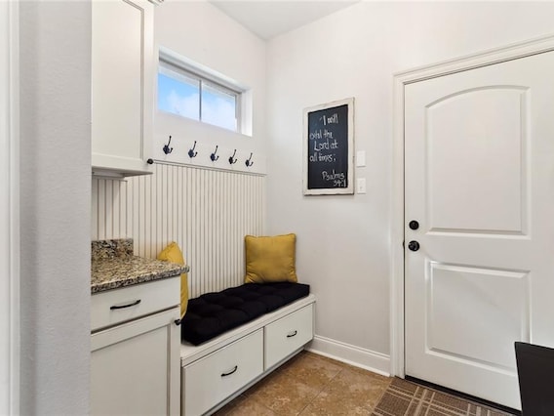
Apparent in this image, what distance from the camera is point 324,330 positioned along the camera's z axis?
235 cm

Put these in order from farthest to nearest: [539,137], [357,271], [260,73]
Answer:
[260,73] → [357,271] → [539,137]

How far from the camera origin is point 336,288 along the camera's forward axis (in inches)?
90.1

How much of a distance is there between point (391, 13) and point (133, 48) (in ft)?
5.54

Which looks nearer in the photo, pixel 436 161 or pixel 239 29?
pixel 436 161

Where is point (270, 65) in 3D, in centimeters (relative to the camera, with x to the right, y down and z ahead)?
(-5, -129, 270)

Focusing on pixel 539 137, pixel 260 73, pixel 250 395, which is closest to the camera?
pixel 539 137

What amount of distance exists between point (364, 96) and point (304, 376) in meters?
2.01

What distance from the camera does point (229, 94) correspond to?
258 cm

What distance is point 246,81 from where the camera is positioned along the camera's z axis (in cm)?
256

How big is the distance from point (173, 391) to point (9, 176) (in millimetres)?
1330

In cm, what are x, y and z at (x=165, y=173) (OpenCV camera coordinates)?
(-72, -22, 196)

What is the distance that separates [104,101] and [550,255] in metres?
2.33

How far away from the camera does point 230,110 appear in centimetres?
259

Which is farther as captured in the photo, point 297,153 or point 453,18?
point 297,153

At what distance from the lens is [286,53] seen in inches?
102

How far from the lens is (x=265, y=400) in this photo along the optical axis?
1.77m

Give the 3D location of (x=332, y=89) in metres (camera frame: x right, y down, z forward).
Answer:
(0.44, -0.93, 2.32)

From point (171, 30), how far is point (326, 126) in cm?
126

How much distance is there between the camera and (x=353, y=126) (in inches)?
86.4

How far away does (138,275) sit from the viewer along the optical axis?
1260 mm

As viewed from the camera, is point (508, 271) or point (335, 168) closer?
point (508, 271)

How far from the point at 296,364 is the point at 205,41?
2480 millimetres
